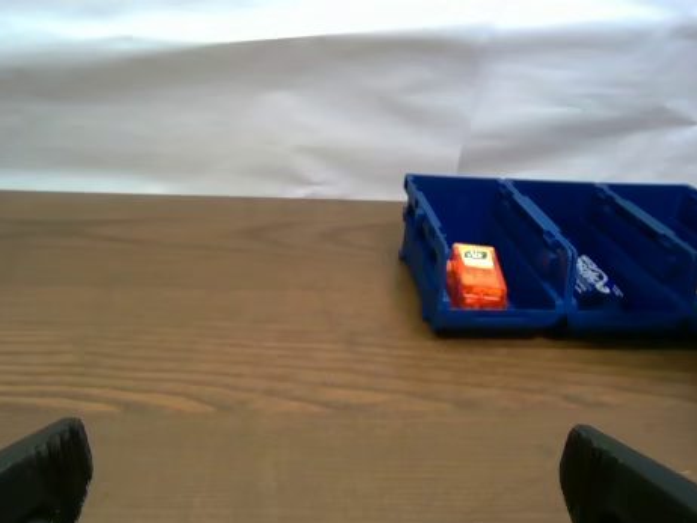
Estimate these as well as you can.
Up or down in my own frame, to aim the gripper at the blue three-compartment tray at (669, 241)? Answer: Down
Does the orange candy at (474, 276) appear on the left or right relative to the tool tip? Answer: Right
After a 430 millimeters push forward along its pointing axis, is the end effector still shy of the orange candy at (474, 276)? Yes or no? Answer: No
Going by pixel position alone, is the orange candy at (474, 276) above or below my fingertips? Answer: Above
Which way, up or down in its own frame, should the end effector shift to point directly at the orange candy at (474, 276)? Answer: Down
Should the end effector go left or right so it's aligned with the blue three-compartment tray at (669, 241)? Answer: Right
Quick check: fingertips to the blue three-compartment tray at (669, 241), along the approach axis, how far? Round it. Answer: Approximately 12 inches
